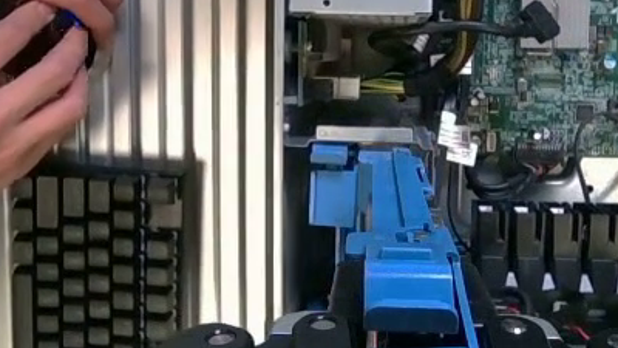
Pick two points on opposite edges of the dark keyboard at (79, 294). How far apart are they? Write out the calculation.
Real size ~ 12.1 cm
Edge pixels: (13, 294), (178, 294)
Size in pixels = 178 - 13 = 165 px
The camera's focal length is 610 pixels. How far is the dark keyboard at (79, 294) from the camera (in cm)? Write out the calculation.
Distance from the camera = focal length * real size / size in pixels = 610 * 12.1 / 165 = 44.7 cm
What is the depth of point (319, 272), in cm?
33.6
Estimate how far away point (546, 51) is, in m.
0.401
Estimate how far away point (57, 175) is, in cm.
42.4
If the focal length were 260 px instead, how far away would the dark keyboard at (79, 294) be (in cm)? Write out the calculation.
Distance from the camera = focal length * real size / size in pixels = 260 * 12.1 / 165 = 19.1 cm
